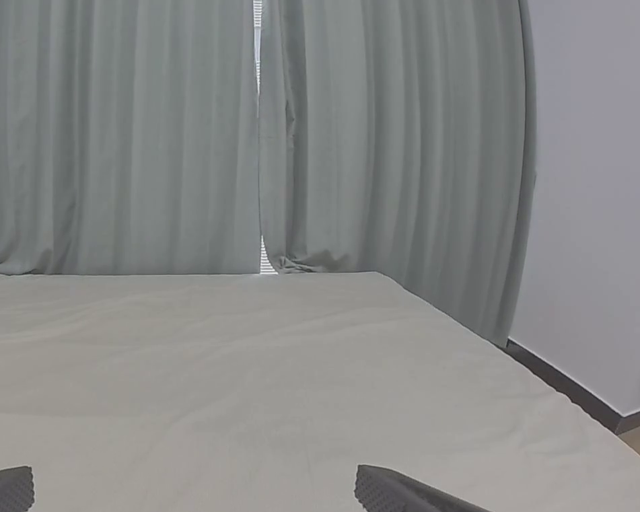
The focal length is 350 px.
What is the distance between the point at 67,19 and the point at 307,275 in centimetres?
145.5

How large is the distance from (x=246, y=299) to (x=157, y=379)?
53.4 cm

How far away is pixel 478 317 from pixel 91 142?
1.951 metres

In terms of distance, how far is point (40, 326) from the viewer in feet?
2.299

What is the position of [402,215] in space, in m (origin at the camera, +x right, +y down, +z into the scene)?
(0.370, -0.180, 1.631)

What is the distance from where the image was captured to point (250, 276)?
4.574ft

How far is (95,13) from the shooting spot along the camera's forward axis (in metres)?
1.030

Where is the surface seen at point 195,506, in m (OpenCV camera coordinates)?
(-0.127, 0.296, 0.331)

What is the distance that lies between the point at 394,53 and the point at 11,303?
1759mm

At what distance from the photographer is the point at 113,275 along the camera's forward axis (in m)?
1.300

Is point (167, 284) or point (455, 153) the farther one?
point (455, 153)

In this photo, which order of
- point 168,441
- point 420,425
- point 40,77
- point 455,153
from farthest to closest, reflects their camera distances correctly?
point 455,153 → point 40,77 → point 420,425 → point 168,441

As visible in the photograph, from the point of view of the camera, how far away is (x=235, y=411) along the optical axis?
53.3cm

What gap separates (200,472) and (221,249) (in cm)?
112.2

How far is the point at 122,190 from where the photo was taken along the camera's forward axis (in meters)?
1.247

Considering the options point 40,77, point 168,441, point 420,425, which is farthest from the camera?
point 40,77

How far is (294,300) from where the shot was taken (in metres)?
1.154

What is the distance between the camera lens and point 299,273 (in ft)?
4.907

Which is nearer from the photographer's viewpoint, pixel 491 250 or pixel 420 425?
pixel 420 425

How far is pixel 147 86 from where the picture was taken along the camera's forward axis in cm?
117.8

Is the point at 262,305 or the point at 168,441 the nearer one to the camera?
the point at 168,441

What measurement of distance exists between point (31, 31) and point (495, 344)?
2.667 m

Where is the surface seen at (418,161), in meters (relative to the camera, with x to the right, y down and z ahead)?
(0.443, -0.410, 1.578)
